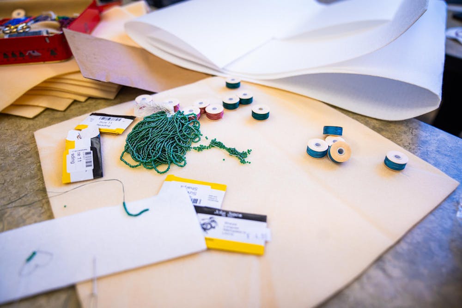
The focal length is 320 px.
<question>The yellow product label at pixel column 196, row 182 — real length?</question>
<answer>5.0 centimetres</answer>
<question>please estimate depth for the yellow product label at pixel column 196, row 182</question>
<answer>26.0 centimetres</answer>
